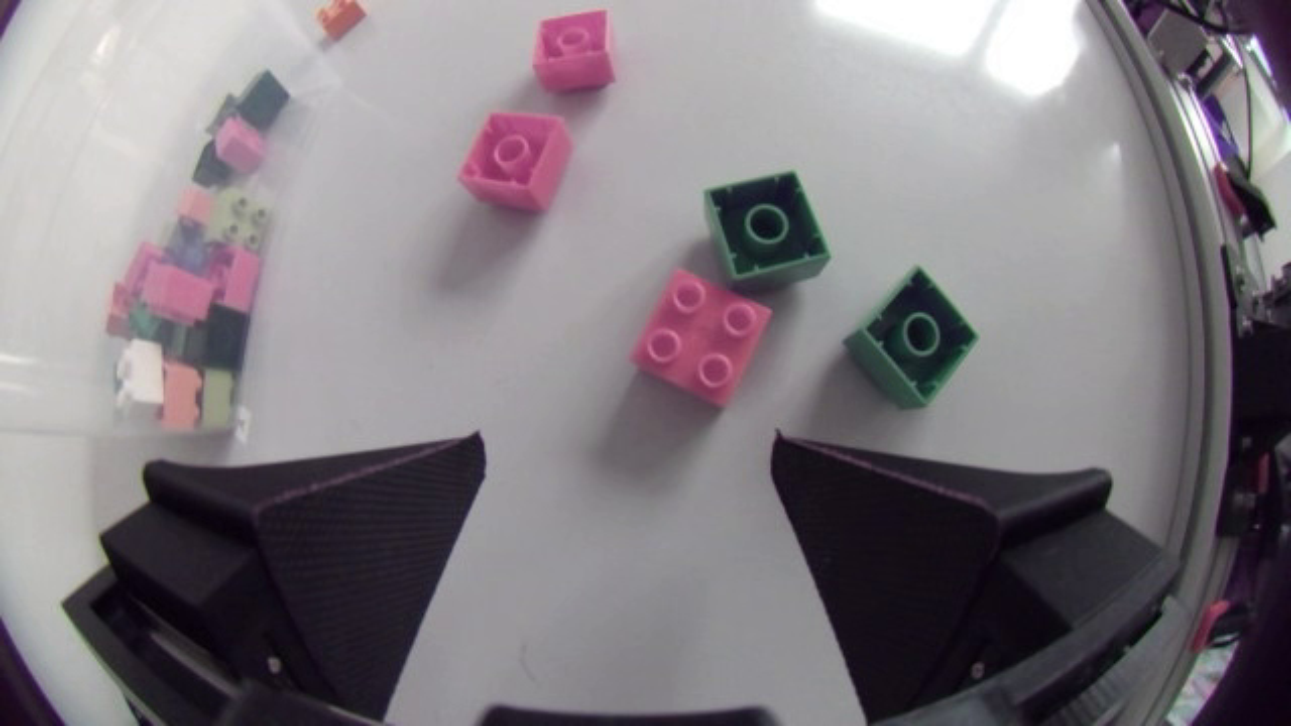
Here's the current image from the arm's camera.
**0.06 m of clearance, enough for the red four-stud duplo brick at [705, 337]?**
Yep

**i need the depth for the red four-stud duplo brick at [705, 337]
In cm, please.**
About 12.9 cm

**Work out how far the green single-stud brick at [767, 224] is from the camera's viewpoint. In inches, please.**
About 5.4 in

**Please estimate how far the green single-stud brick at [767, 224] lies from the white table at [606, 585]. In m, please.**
About 0.130 m

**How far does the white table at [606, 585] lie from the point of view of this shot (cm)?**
About 13.6 cm

